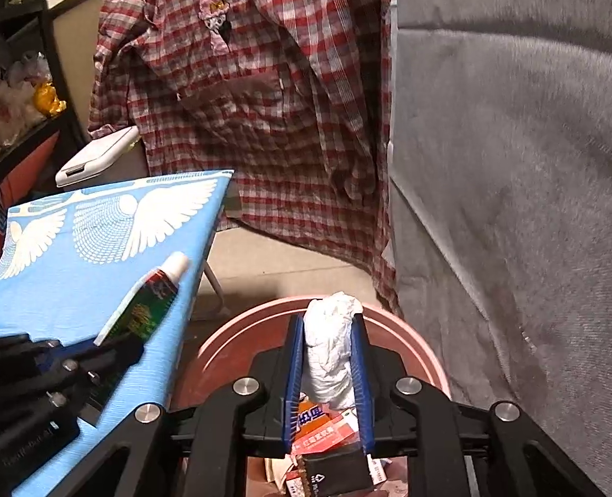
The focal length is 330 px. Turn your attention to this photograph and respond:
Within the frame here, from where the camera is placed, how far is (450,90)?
211 millimetres

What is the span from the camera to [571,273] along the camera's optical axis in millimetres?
107

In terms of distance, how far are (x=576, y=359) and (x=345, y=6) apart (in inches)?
16.67

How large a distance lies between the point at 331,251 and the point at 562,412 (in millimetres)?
667

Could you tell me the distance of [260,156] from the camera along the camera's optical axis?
72.4 cm

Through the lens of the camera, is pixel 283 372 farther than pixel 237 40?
No

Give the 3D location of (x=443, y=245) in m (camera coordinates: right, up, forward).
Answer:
(0.124, 0.003, 0.275)

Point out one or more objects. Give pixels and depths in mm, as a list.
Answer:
- crumpled white tissue (330,350): 114 mm
- black packet (337,476): 318 mm
- red plaid shirt (261,86): 559 mm

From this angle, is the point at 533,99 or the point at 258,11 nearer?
the point at 533,99

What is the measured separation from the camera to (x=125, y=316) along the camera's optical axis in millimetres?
150

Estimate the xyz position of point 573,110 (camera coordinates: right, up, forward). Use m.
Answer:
(0.109, 0.057, 0.090)

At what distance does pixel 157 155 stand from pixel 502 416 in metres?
0.899

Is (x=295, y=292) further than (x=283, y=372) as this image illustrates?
Yes

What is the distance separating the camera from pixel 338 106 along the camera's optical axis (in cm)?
41.9

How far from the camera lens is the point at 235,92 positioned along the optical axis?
605mm

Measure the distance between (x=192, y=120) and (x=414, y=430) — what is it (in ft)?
2.834

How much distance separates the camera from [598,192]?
8.5cm

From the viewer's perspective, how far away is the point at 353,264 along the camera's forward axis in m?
0.756
